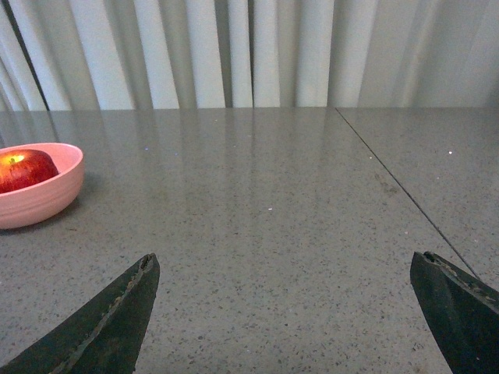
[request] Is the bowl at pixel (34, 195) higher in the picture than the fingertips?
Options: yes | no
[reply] yes
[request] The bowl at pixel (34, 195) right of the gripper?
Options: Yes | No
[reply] No
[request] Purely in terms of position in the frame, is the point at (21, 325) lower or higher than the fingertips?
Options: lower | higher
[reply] lower
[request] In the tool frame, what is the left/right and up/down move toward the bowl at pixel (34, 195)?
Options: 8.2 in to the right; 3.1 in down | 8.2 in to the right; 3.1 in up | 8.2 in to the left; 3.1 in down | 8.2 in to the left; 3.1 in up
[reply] 8.2 in to the left; 3.1 in down
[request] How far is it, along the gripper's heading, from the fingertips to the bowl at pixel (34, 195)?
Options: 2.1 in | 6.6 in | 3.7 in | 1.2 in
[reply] 6.6 in
